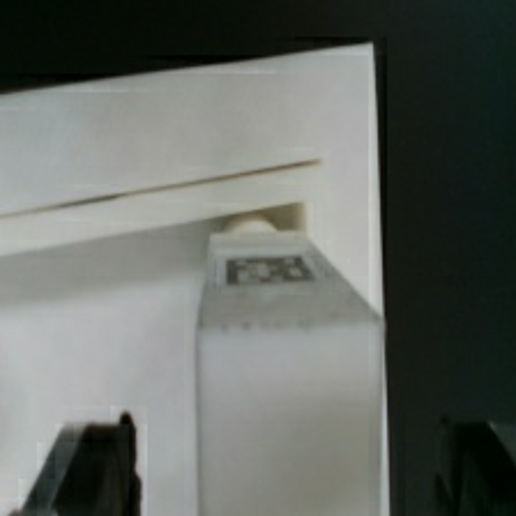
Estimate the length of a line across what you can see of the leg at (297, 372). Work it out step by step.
Actual size ≈ 3.2 cm
Edges: (199, 372), (383, 372)
Size in the image = 383 − 199 = 184 px
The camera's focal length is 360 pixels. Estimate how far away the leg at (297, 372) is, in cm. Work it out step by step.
Depth = focal length × actual size / size in the image = 360 × 3.2 / 184 = 6.3 cm
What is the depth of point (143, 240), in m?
0.140
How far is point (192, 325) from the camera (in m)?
0.145
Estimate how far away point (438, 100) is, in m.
0.154
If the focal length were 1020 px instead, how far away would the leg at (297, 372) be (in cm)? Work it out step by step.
Depth = focal length × actual size / size in the image = 1020 × 3.2 / 184 = 17.7 cm
